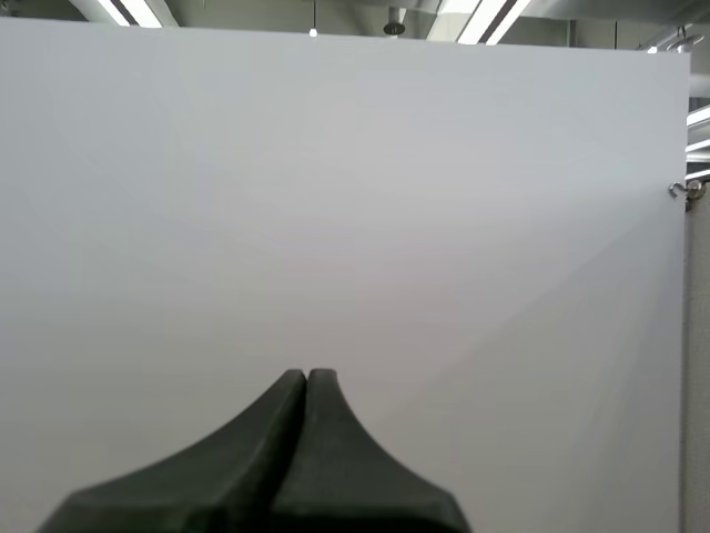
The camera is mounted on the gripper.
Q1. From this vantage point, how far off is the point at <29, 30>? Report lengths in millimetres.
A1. 431mm

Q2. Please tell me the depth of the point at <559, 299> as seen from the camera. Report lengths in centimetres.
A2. 47.1cm

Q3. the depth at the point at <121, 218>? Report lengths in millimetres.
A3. 441mm

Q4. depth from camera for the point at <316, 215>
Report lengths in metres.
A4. 0.453m

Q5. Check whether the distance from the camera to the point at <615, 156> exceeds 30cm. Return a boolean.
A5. true

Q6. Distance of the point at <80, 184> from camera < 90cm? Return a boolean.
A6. true

